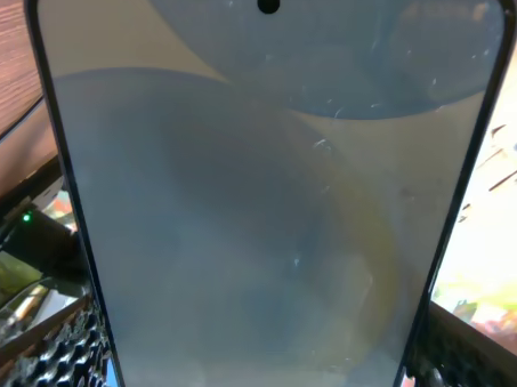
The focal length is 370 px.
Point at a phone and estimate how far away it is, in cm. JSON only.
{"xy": [272, 102], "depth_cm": 6.2}
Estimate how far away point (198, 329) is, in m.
0.09
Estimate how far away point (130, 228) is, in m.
0.07
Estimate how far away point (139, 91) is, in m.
0.06
